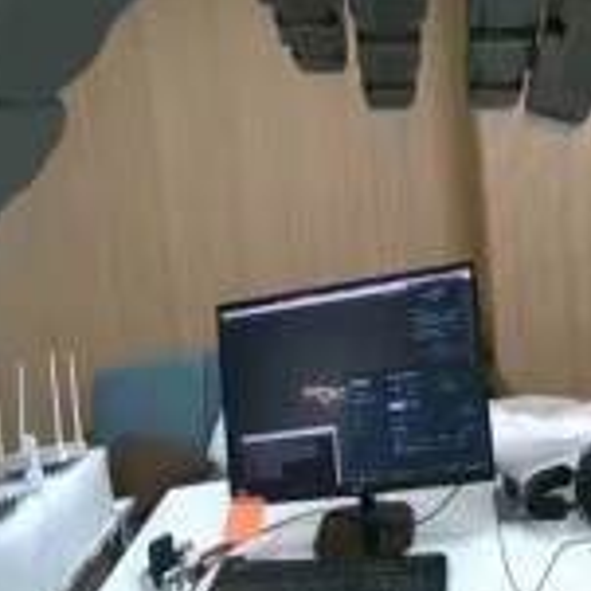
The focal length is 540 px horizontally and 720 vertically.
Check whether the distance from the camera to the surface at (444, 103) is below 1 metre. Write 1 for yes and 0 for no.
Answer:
0
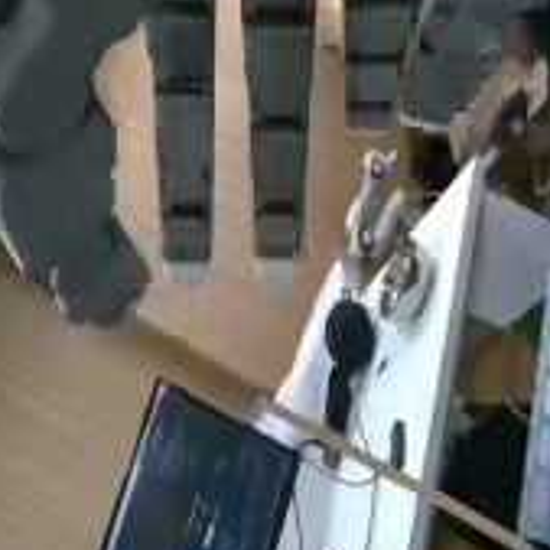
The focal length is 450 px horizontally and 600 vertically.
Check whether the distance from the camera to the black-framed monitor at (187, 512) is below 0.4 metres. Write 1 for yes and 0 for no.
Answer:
0
